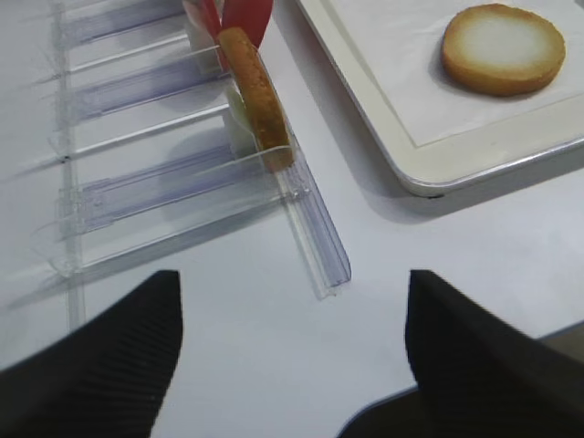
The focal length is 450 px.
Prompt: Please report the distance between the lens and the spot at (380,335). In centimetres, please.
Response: around 26.8 cm

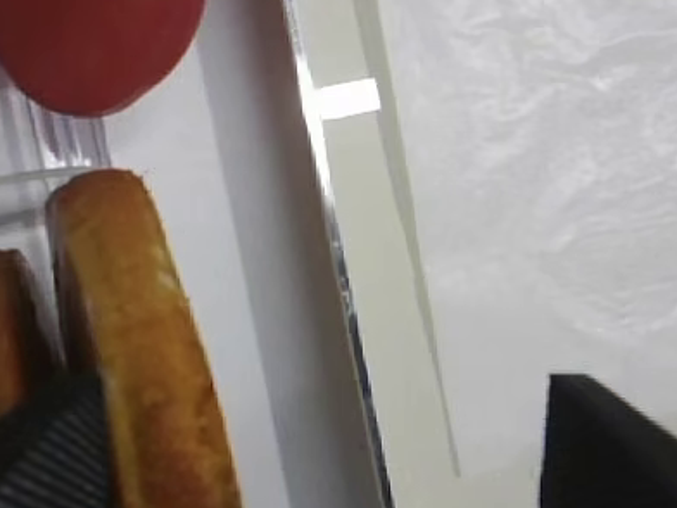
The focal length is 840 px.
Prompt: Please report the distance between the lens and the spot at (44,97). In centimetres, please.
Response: around 19.6 cm

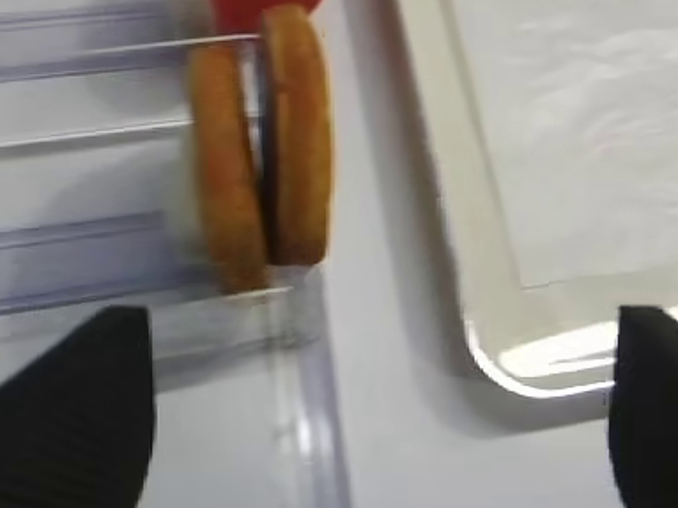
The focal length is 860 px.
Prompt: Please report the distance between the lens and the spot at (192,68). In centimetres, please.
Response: around 30.3 cm

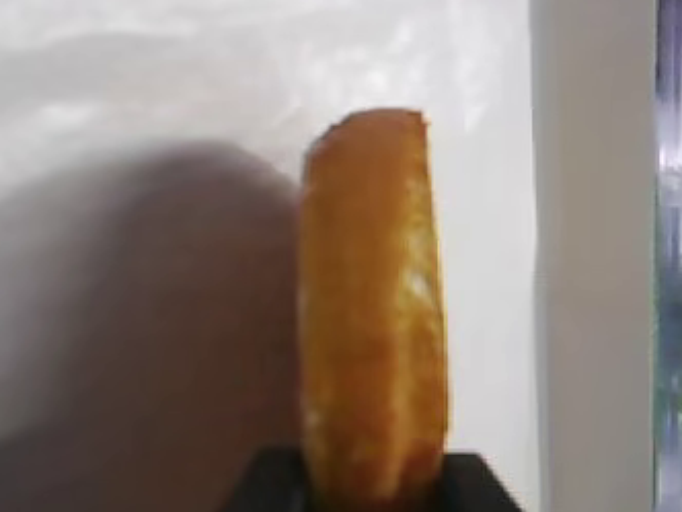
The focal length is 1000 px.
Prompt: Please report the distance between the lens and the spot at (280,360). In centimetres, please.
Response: around 17.9 cm

